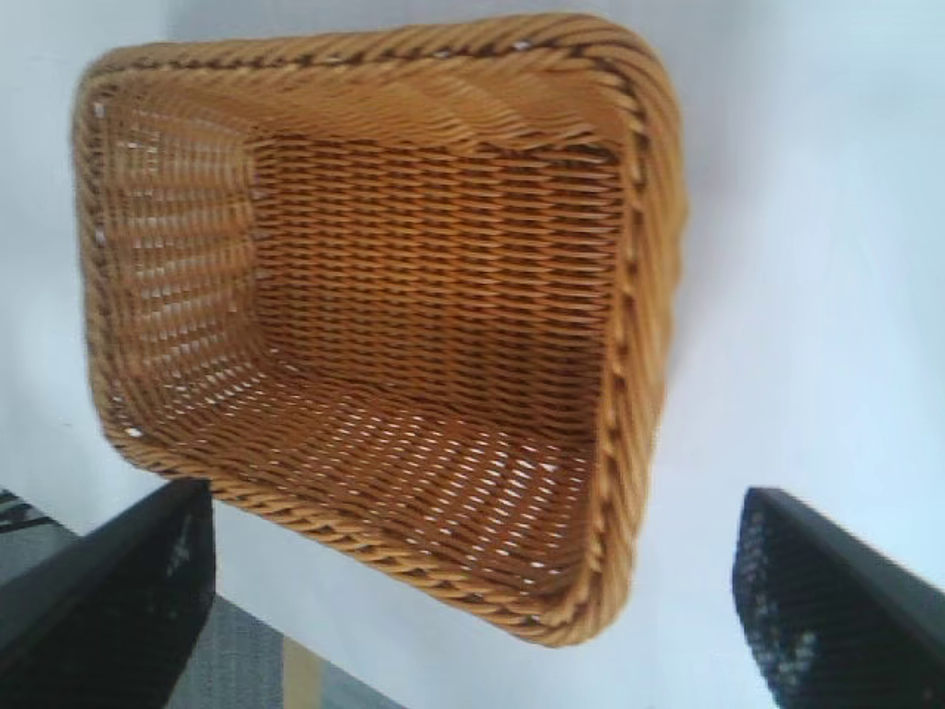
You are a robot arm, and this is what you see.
Ignore everything else; how wide is the basket at (635, 296)?
=> 187 millimetres
